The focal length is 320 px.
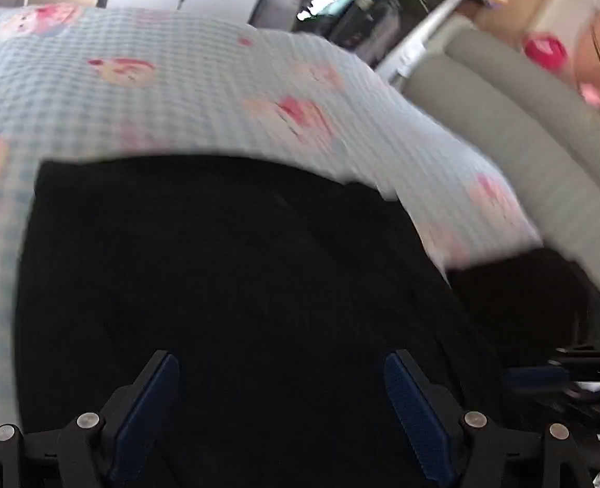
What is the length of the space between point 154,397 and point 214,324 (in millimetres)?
142

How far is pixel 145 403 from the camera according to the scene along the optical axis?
79 millimetres

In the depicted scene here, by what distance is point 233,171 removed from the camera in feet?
1.11

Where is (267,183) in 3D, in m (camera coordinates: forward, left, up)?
(0.352, 0.036, 0.067)

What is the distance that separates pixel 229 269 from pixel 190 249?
0.04m

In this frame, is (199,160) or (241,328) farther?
(199,160)

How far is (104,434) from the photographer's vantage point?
0.06 m

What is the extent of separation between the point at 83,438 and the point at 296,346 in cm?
19.8

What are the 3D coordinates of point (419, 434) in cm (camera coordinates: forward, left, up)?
(7.8, -3.6, -5.5)

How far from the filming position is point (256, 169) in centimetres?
35.6

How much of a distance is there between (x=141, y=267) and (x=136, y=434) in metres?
0.18

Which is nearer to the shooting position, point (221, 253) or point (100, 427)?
point (100, 427)

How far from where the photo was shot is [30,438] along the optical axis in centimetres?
5.1

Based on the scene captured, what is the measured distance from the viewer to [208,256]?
0.857 ft

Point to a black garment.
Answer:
[234,261]

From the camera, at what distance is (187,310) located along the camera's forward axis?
8.86 inches

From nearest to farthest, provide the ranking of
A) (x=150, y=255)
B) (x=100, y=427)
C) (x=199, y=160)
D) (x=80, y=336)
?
(x=100, y=427) → (x=80, y=336) → (x=150, y=255) → (x=199, y=160)

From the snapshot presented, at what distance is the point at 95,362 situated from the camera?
0.17m
